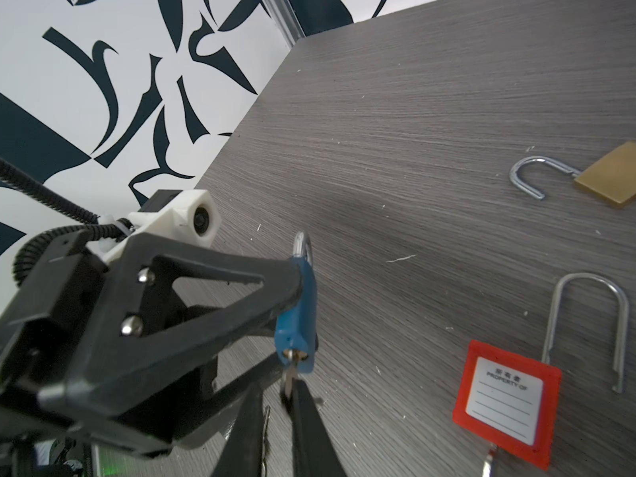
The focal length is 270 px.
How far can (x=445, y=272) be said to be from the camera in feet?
0.72

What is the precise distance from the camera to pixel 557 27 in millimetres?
283

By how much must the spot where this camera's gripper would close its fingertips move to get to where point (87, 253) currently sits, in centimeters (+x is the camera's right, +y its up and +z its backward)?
(-8.6, 4.5, -1.2)

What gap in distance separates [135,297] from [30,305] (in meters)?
0.03

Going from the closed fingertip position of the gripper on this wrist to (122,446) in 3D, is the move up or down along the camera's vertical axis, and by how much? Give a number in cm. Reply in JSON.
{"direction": "down", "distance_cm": 3.1}

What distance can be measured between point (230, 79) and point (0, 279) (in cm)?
55.9

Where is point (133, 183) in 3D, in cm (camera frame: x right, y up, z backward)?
(-37.2, 10.5, -48.8)

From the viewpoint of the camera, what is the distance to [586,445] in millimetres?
153

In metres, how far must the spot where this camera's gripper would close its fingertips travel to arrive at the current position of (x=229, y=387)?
0.04

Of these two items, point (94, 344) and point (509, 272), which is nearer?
point (94, 344)

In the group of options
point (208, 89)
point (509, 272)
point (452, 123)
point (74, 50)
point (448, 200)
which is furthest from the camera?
point (208, 89)

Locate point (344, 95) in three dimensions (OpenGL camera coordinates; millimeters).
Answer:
(34, 194, -399)

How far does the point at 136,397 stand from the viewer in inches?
3.13

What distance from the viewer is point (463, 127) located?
27.7 cm

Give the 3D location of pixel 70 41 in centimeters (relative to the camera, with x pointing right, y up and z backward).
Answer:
(-39.1, 29.4, -37.0)

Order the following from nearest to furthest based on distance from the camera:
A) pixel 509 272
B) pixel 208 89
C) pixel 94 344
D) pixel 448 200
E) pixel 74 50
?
pixel 94 344, pixel 509 272, pixel 448 200, pixel 74 50, pixel 208 89

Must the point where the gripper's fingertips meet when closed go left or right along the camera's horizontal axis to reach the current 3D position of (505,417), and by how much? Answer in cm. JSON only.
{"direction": "right", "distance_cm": 11.0}

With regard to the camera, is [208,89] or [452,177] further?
[208,89]

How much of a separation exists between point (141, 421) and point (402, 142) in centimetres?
30.8

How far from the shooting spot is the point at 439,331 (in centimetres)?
20.3

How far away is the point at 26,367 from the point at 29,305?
0.02 metres

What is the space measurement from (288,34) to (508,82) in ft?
1.65

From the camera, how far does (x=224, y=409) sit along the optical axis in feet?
0.38

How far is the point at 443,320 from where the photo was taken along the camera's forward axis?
20.5 centimetres

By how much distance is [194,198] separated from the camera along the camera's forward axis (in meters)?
0.17

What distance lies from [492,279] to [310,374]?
152 mm

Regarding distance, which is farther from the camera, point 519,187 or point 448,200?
point 448,200
